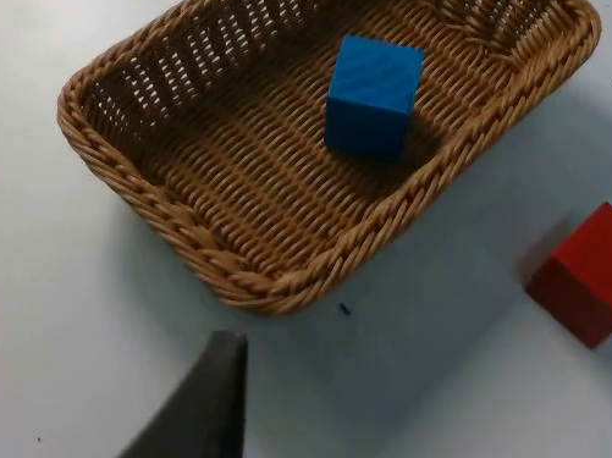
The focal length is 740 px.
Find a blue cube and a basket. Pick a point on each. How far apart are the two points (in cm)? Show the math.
Blue cube: at (376, 76), depth ≈ 43.3 cm
Basket: at (197, 116), depth ≈ 48.3 cm
Difference in the image plane ≈ 11.1 cm
Depth difference = 48.3 - 43.3 = 5.0 cm
Straight-line distance = sqrt(difference in the image plane^2 + depth difference^2) = sqrt(11.1^2 + 5.0^2) = 12.2 cm
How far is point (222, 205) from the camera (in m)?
0.449
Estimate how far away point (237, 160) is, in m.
0.466
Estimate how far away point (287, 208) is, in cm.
45.0
